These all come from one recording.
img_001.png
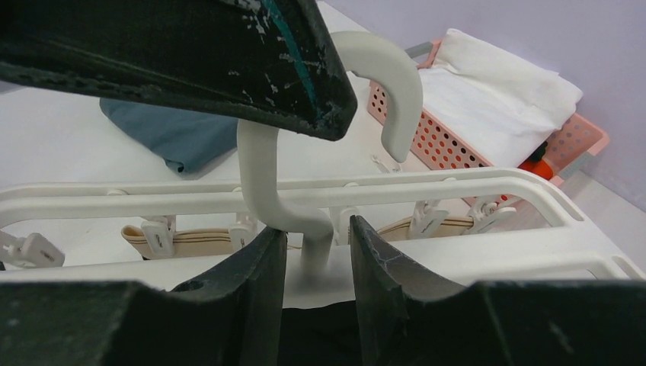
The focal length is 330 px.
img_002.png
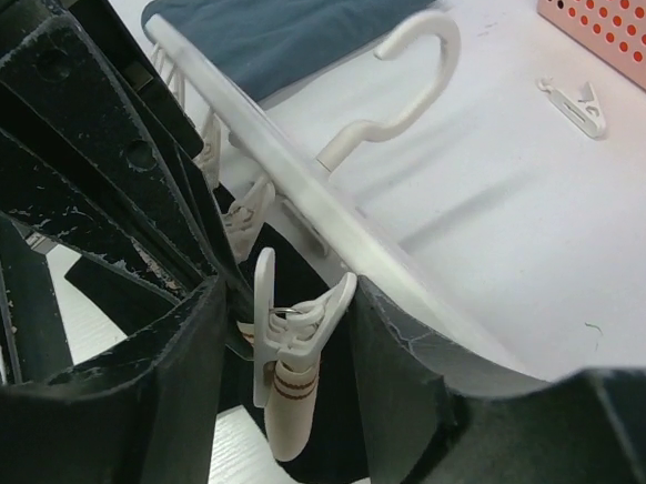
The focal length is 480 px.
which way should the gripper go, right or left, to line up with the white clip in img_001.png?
Left.
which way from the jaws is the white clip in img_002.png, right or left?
Right.
